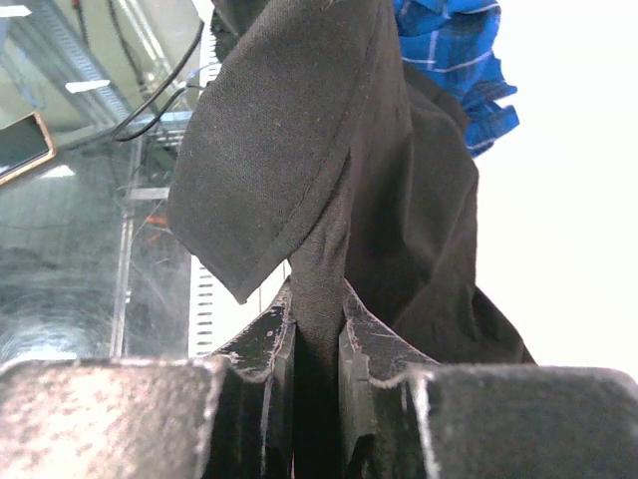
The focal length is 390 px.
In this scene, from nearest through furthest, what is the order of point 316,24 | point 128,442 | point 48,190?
point 128,442
point 316,24
point 48,190

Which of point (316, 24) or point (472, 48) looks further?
point (472, 48)

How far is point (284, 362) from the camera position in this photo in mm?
73

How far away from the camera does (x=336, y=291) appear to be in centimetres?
9.7

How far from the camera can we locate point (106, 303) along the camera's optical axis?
18.15 inches

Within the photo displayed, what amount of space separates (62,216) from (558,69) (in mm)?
725

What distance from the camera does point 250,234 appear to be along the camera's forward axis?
0.335 feet

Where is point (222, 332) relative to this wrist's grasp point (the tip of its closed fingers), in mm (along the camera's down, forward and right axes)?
(90, 297, -112)

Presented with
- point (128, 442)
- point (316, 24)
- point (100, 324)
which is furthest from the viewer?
point (100, 324)

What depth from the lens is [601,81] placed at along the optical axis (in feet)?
1.845

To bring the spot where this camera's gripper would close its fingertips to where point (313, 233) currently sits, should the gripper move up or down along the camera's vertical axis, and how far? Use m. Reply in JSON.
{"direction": "up", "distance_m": 0.018}

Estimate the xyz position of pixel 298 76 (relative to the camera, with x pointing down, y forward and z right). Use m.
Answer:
(-0.039, 0.092, -0.006)

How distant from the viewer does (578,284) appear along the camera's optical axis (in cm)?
46.4

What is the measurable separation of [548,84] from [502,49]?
8.7cm

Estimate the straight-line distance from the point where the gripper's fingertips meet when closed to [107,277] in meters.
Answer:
0.415

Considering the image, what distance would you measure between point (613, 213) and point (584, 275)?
9.9cm

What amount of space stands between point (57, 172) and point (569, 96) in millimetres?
725

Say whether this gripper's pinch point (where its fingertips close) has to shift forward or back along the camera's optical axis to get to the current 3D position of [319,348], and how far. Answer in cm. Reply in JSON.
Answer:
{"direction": "back", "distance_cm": 5.4}

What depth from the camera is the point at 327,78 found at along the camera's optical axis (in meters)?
0.093

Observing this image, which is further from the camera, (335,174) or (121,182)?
(121,182)

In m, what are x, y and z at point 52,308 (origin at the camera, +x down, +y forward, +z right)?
(0.083, 0.460, -0.322)

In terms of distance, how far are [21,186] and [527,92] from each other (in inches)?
28.15

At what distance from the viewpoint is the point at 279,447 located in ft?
0.215

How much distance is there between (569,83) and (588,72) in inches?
1.49

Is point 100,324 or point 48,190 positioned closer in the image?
point 100,324

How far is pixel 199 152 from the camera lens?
0.101 metres

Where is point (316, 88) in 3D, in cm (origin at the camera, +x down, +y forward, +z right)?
(-3.6, 9.2, -0.1)
